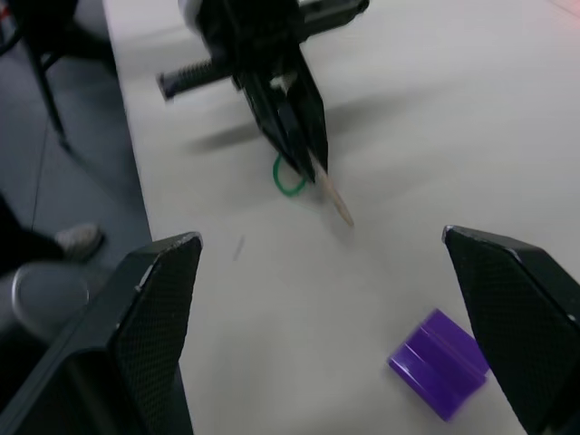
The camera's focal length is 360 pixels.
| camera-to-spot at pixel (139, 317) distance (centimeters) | 6.2 |
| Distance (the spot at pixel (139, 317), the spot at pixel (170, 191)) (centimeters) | 17.0 |
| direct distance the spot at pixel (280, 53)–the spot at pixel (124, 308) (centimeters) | 16.5 |
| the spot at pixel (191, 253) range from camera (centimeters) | 9.5 |
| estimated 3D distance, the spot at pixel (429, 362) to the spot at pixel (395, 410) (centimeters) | 2.4 |
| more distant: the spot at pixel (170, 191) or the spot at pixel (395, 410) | spot at pixel (170, 191) |
